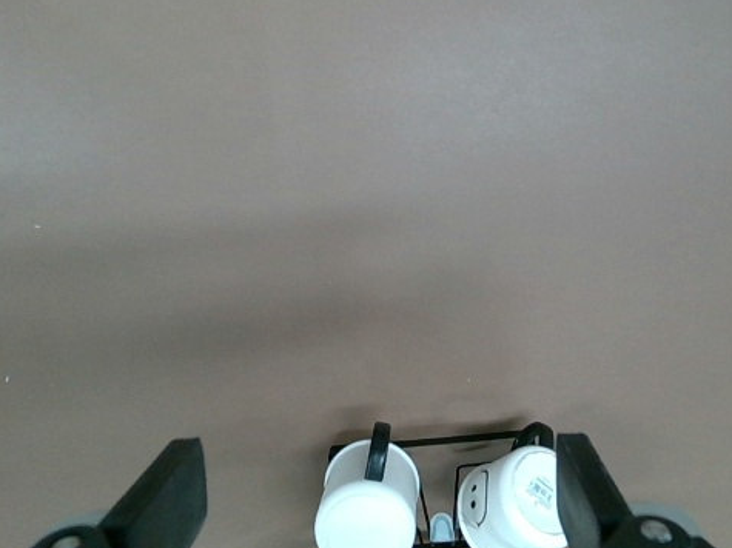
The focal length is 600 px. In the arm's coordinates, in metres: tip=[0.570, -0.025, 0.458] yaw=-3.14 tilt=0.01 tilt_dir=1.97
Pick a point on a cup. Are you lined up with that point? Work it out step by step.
Cup: pixel (364, 522)
Spot straight below the gripper: (404, 230)
Gap right in the picture ≈ -0.035 m
Gap up in the picture ≈ -0.228 m
Picture right, in the arm's axes = (cos(yaw), sin(yaw)) = (cos(-3.14), sin(-3.14)) = (-1.000, -0.002)
Picture up, in the arm's axes = (-sin(yaw), cos(yaw)) = (0.002, -1.000)
Move = gap right × picture right + gap up × picture up = -0.035 × (-1.000, -0.002) + (-0.228) × (0.002, -1.000) = (0.035, 0.228) m
Target = tip + move = (0.570, -0.025) + (0.035, 0.228) = (0.605, 0.203) m
Distance to move = √(0.035² + 0.228²) = 0.231 m
Lined up (within 0.02 m)? 0.231 ≥ 0.02, so no
